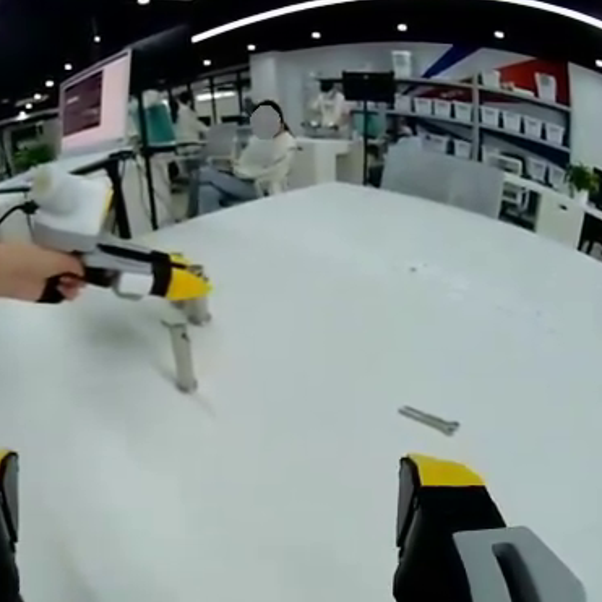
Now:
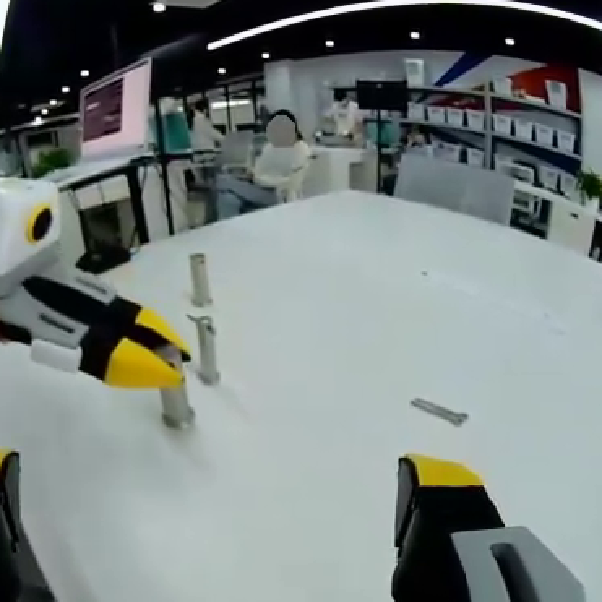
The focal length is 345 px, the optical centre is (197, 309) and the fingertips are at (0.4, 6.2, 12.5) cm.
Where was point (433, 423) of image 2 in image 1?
[422, 430]
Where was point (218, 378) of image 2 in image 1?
[195, 386]
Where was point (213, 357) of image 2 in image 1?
[190, 365]
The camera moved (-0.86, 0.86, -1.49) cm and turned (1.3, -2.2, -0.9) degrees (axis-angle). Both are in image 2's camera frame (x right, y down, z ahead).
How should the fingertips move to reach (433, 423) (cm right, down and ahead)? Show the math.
Match in image 1: (422, 430)
Lens distortion: noticeable, but triangulation still works here
Without the rotation = (422, 430) rotated by (-1.3, 2.2, 0.9) degrees = (441, 446)
Disparity in y = 446 - 423 = 23 px
Pixels from centre = 446 - 309 = 137 px
Depth = (focal length * move down - pixels from centre * move ahead) / disparity = (345 * 0.86 - 137 * (-1.49)) / 23 = (296.7 - (-204.13)) / 23 = 500.83 / 23 = 21.8 cm
Right of the camera: about 18.9 cm
Down from the camera: about 9.1 cm
Offset = (right, down, depth) - fingertips = (18.9, 9.1, 21.8) - (0.4, 6.2, 12.5) = (18.5, 2.9, 9.3) cm
Is that point where the fingertips would close? no
